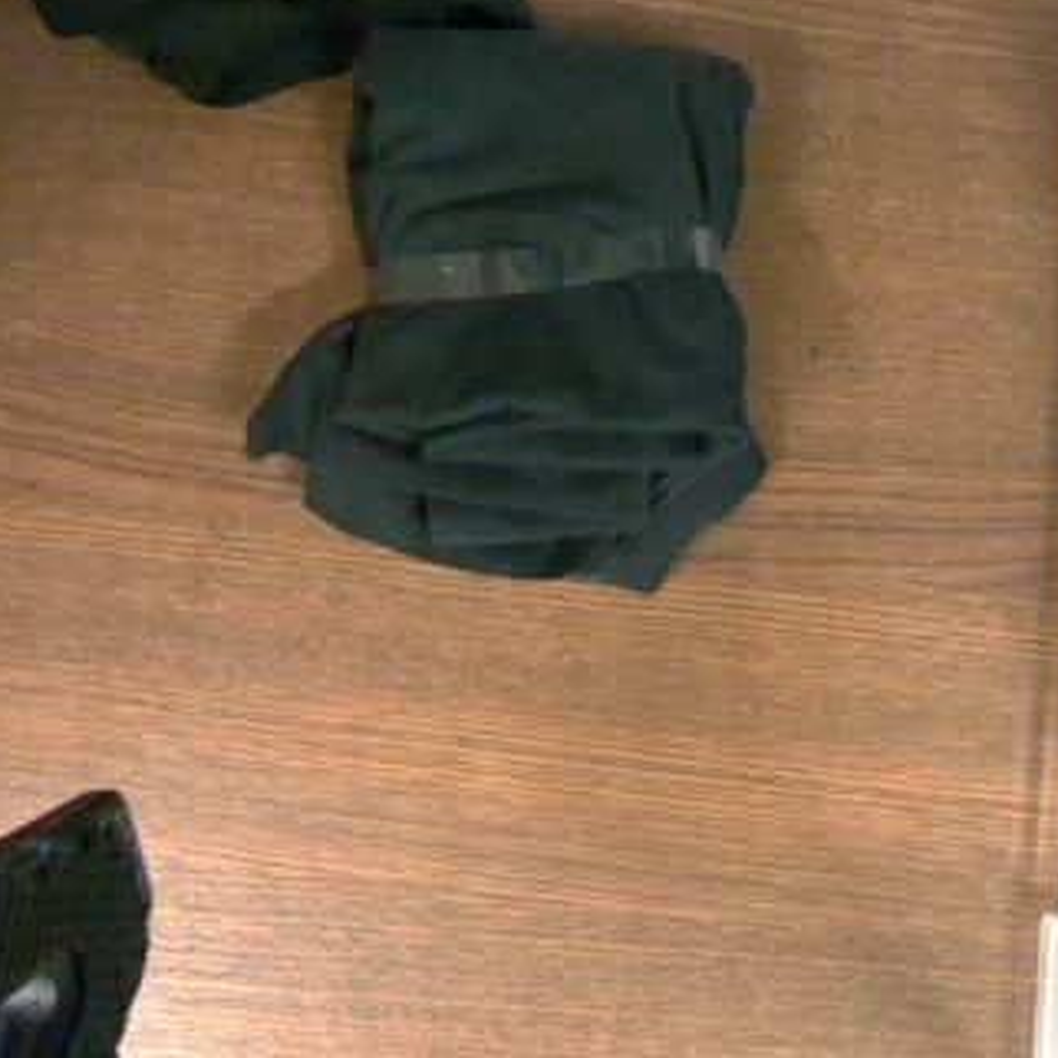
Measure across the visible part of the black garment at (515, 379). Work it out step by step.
True span ≈ 15.2 cm
Endpoints: (491, 570), (559, 37)
Span in pixels = √((559 - 491)² + (570 - 37)²) = 537 px
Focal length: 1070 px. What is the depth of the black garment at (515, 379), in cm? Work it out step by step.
Depth = focal length × true span / span in pixels = 1070 × 15.2 / 537 = 30.3 cm
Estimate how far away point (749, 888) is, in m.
0.312
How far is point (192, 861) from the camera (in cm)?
31.2
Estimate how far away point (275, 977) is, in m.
0.308
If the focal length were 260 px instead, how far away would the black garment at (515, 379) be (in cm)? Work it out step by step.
Depth = focal length × true span / span in pixels = 260 × 15.2 / 537 = 7.4 cm
